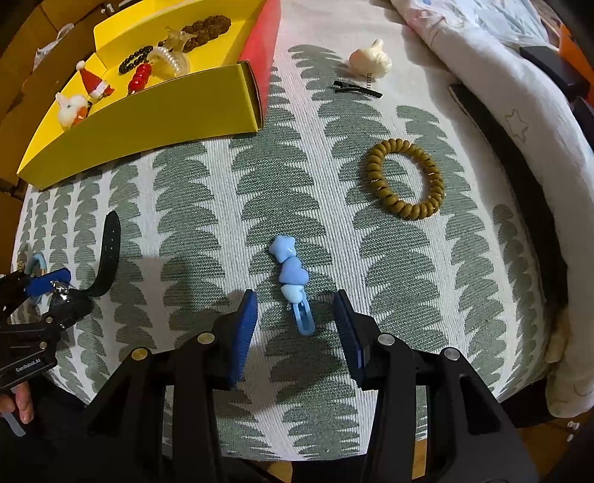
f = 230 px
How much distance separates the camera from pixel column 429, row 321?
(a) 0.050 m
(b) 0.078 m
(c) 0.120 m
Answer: c
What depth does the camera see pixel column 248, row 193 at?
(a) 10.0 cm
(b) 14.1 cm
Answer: b
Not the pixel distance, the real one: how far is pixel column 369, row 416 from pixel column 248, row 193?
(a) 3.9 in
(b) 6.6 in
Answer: b
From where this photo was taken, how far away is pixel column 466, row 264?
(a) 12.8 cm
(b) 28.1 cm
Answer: a
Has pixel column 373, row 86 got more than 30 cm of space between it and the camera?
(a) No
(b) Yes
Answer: a
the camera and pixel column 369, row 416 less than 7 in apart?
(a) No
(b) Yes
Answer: b
